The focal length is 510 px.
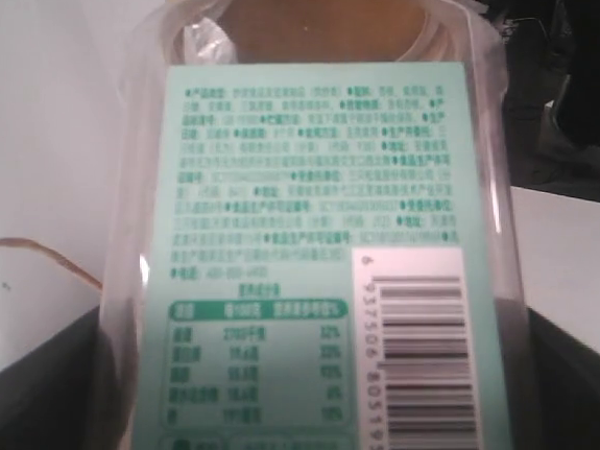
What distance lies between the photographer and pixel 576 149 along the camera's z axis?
6.026 ft

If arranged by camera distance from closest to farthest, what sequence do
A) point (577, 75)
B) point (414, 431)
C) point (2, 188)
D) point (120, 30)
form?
1. point (414, 431)
2. point (2, 188)
3. point (120, 30)
4. point (577, 75)

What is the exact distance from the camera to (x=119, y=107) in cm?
61.5

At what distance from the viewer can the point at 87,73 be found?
56.7cm

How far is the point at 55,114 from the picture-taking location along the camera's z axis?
1.784ft

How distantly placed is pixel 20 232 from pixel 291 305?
0.546 m

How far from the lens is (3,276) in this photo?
1.754 ft

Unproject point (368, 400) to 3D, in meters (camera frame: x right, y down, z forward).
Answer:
(0.009, 0.024, 0.071)

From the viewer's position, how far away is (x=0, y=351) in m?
0.554

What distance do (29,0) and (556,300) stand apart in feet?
2.098

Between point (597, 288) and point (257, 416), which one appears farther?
point (597, 288)

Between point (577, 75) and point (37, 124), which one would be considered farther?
point (577, 75)

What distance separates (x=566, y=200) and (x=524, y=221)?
86 mm

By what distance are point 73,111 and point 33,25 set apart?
94mm

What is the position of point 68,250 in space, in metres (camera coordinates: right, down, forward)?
(-0.265, 0.028, 0.597)

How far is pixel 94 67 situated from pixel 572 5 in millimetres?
1628

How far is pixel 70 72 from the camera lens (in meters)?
0.548

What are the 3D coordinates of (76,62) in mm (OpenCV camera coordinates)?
(-241, -176, 552)

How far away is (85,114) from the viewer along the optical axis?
57.5 cm

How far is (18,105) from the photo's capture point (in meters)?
0.506

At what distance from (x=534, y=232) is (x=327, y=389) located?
70.4 centimetres

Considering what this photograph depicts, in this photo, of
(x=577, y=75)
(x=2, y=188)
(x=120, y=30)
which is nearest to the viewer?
(x=2, y=188)
